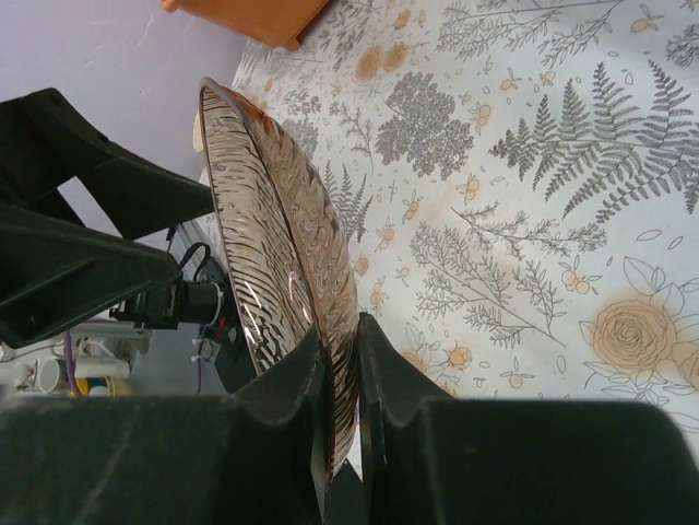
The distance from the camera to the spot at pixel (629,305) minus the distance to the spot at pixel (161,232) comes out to -642 mm.
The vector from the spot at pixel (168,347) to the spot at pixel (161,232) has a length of 240 mm.
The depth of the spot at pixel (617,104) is 264 mm.
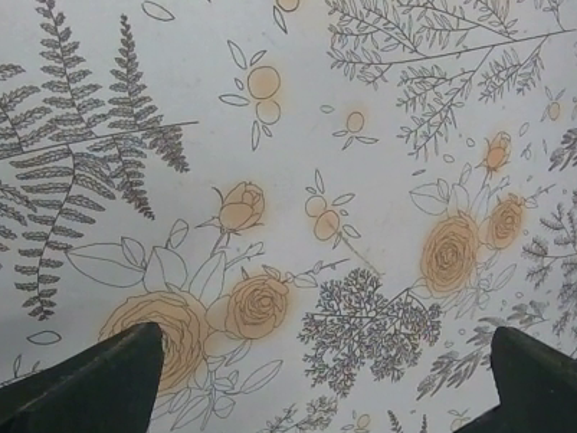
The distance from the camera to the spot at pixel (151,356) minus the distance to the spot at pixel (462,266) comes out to -134 mm.
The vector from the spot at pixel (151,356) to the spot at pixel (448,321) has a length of 180 mm.
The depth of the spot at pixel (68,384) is 100 mm.
